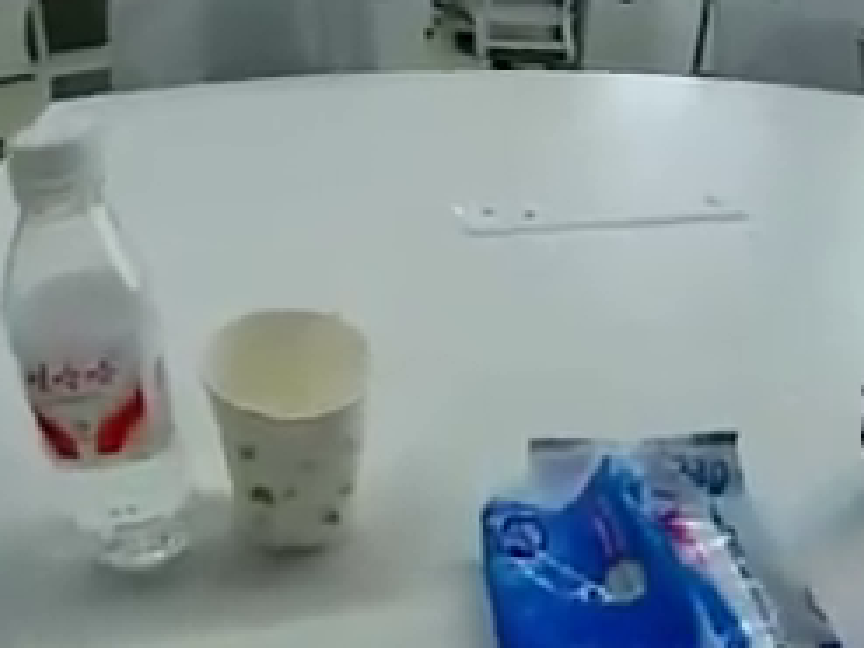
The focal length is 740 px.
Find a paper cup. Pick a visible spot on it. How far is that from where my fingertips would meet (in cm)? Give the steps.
Where the fingertips would meet: pixel (475, 632), depth ~ 12.4 cm
Paper cup: pixel (285, 373), depth ~ 29.9 cm
Ahead = object depth - fingertip depth = 29.9 - 12.4 = 17.5 cm
Right of the fingertips ~ -8.3 cm
Down from the fingertips ~ -4.0 cm
Distance = sqrt(ahead**2 + right**2 + down**2) = sqrt(17.5**2 + (-8.3)**2 + (-4.0)**2) = 19.8 cm
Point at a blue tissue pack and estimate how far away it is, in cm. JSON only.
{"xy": [627, 562], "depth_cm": 25.7}
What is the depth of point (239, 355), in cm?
28.6
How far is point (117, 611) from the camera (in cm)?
24.9
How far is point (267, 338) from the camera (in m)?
0.29
